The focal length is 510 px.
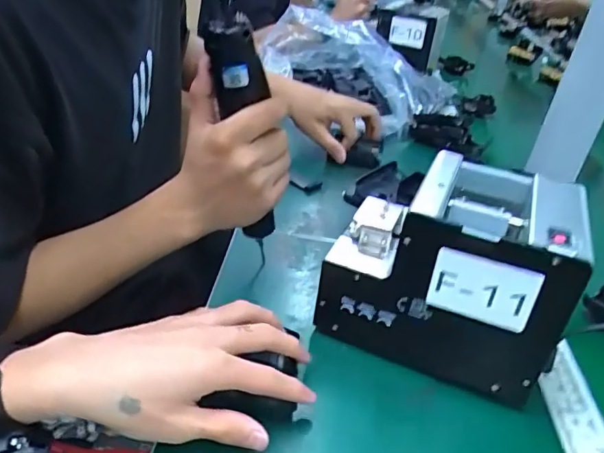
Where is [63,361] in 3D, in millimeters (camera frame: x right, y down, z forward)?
(-148, 84, 314)

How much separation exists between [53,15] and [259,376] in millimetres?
294

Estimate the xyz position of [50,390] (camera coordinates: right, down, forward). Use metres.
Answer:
(-0.150, 0.098, 0.301)

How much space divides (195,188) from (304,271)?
150mm

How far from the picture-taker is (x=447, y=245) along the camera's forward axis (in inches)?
14.39

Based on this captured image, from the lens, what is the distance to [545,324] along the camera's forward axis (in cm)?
36.4

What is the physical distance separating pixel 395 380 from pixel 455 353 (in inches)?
2.17

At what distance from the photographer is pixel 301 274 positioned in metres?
0.52

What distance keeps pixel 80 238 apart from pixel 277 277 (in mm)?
187

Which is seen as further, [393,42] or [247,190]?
[393,42]

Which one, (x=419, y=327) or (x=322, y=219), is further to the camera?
(x=322, y=219)

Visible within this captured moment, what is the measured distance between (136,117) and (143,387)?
0.33 meters

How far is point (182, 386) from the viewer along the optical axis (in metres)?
0.32

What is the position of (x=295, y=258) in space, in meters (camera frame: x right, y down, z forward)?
(-0.007, 0.034, 0.539)

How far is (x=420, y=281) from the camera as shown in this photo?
38.7 centimetres

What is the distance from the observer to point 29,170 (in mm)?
377

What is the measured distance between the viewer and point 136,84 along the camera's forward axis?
522 millimetres

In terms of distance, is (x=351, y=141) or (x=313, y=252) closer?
(x=313, y=252)

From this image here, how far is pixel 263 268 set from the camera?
52.4 centimetres

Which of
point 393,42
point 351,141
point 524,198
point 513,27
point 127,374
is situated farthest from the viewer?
point 513,27

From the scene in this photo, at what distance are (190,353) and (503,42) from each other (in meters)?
1.56

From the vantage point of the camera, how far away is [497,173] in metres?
0.44

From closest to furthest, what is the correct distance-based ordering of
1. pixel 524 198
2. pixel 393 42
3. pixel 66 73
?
pixel 66 73 < pixel 524 198 < pixel 393 42
